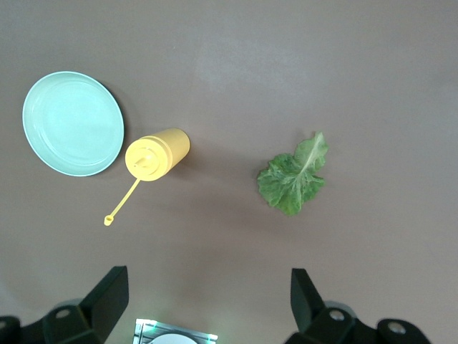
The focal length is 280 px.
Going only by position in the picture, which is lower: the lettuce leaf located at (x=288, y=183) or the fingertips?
The fingertips

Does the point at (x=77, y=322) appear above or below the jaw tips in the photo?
Below

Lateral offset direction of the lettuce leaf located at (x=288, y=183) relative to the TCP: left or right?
Right

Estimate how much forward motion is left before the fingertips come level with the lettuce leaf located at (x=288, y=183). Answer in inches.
14.8 inches

